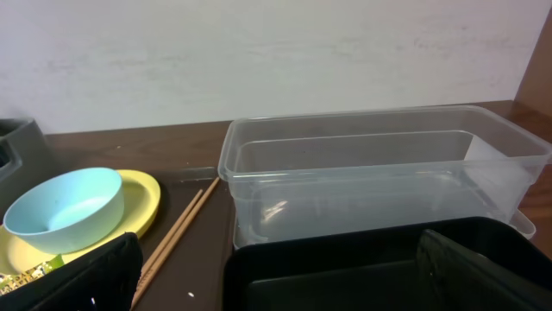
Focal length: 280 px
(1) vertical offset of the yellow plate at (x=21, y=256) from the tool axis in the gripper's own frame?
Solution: 0.162 m down
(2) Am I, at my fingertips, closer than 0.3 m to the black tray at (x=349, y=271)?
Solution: yes
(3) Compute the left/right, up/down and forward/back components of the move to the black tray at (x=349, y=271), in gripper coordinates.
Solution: 0.072 m right / 0.141 m down / 0.125 m forward
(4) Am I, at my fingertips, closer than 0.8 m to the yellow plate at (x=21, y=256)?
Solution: yes
